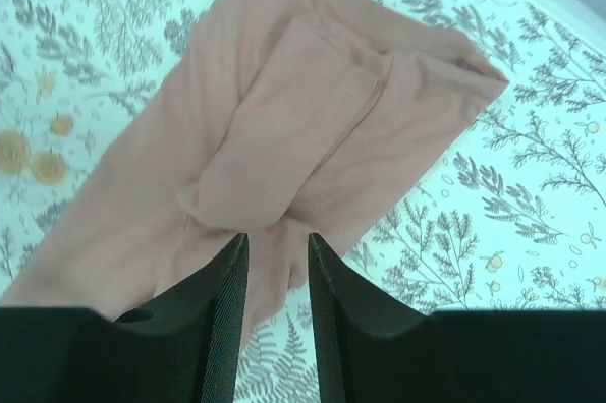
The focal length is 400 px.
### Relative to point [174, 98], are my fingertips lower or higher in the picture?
The fingertips are lower in the picture.

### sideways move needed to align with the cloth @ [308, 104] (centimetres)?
Best guess: 2.2 cm to the right.

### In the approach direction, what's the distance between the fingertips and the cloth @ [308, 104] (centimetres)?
The cloth @ [308, 104] is 17.2 cm ahead.

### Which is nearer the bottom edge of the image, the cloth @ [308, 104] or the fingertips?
The fingertips are closer to the bottom edge than the cloth @ [308, 104].

